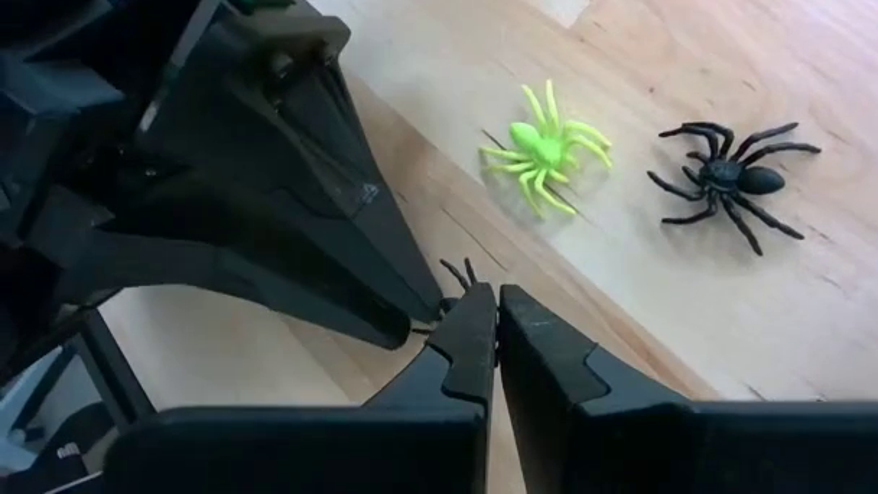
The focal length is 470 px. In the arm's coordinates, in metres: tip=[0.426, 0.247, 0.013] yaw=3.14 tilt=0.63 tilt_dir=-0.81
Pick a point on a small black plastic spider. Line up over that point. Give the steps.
Small black plastic spider: at (727, 176)
Where the gripper would land: (522, 307)
Gap right in the image: about 0.048 m
Gap up in the image: about 0.029 m
Image right, in the arm's axes = (cos(yaw), sin(yaw)) = (cos(3.14), sin(3.14)) = (-1.000, 0.002)
Image up, in the arm's axes = (-sin(yaw), cos(yaw)) = (-0.002, -1.000)
Move = gap right * image right + gap up * image up = 0.048 * (-1.000, 0.002) + 0.029 * (-0.002, -1.000) = (-0.048, -0.029) m
Goal = tip + move = (0.426, 0.247) + (-0.048, -0.029) = (0.378, 0.218) m
Length of the move = sqrt((-0.048)^2 + (-0.029)^2) = 0.056 m
Lined up already (within 0.02 m)? 0.056 >= 0.02, so no
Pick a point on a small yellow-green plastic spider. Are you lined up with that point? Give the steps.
Small yellow-green plastic spider: at (543, 142)
Where the gripper would land: (522, 307)
Gap right in the image: about 0.008 m
Gap up in the image: about 0.041 m
Image right, in the arm's axes = (cos(yaw), sin(yaw)) = (cos(3.14), sin(3.14)) = (-1.000, 0.002)
Image up, in the arm's axes = (-sin(yaw), cos(yaw)) = (-0.002, -1.000)
Move = gap right * image right + gap up * image up = 0.008 * (-1.000, 0.002) + 0.041 * (-0.002, -1.000) = (-0.008, -0.041) m
Goal = tip + move = (0.426, 0.247) + (-0.008, -0.041) = (0.418, 0.206) m
Length of the move = sqrt((-0.008)^2 + (-0.041)^2) = 0.042 m
Lined up (within 0.02 m)? 0.042 >= 0.02, so no
